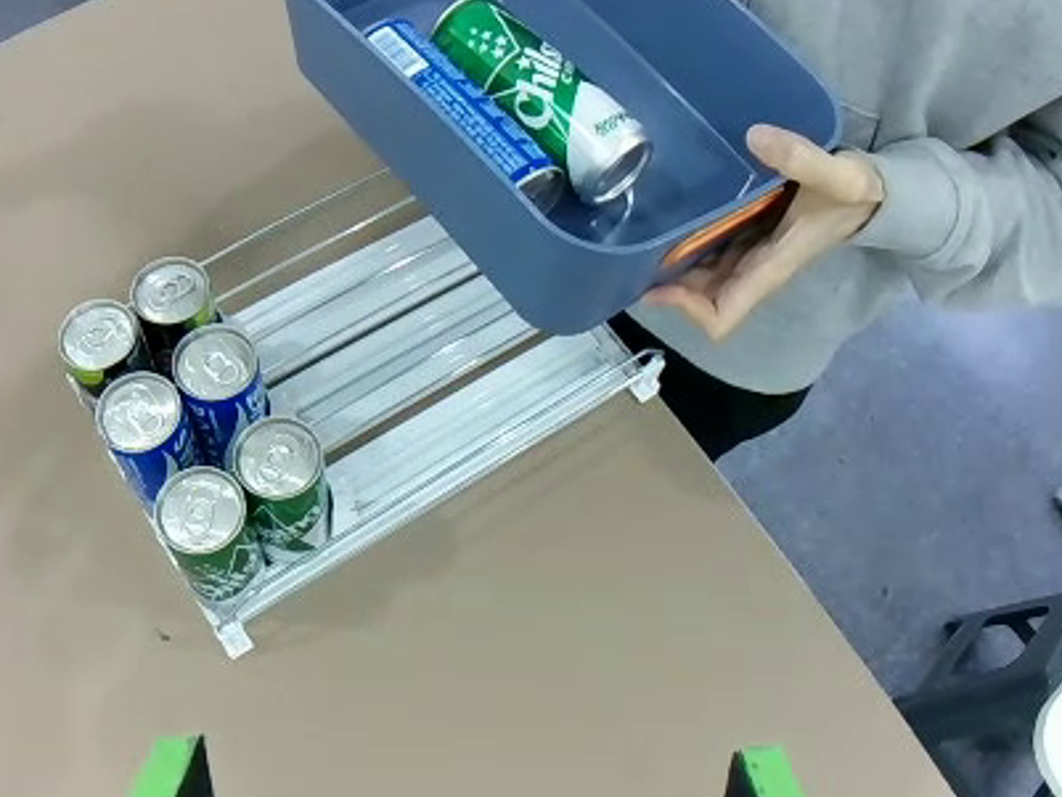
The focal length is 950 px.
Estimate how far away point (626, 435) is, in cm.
71.4
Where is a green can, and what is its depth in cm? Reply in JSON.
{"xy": [568, 112], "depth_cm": 45.5}
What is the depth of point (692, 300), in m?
0.477
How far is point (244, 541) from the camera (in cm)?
54.4
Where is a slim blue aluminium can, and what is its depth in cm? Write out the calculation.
Pixel: (215, 369)
Endpoints: (186, 406), (261, 380)
Size in the image = sqrt((261 - 186)**2 + (406 - 380)**2) = 79 px
True size ~ 4.7 cm
Depth = focal length * true size / size in the image = 950 * 4.7 / 79 = 56.5 cm
